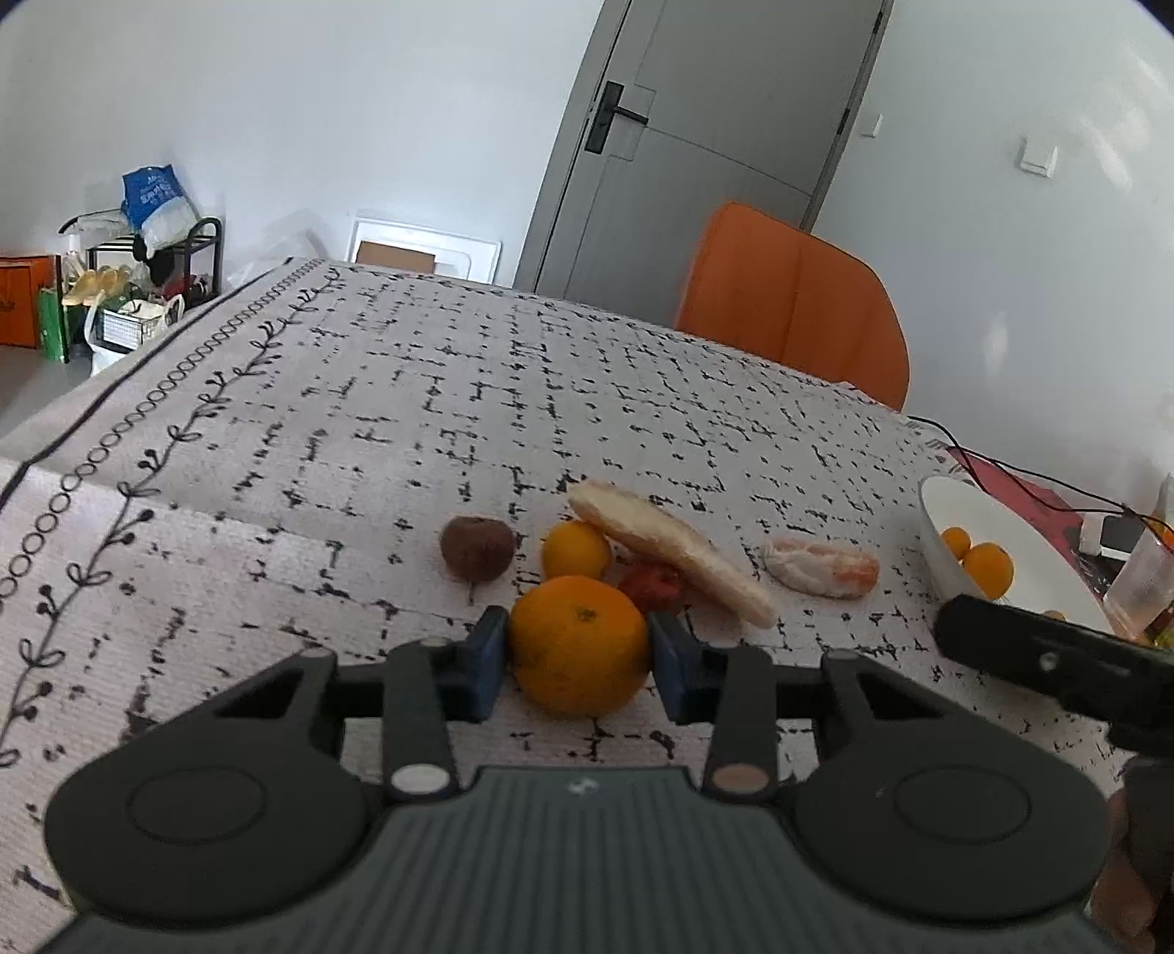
The brown fruit at <475, 544>: how wide, in centimeters?
2.5 centimeters.
For this image, determine the depth of the brown fruit at <475, 544>. Answer in centimeters.
17.9 centimeters.
how far is the brown fruit at <475, 544> from the plate at <1045, 577> in real life
Answer in centimeters.
41.3 centimeters.
How far off is the plate from whoever took this picture, in centimeters?
30.2 centimeters.
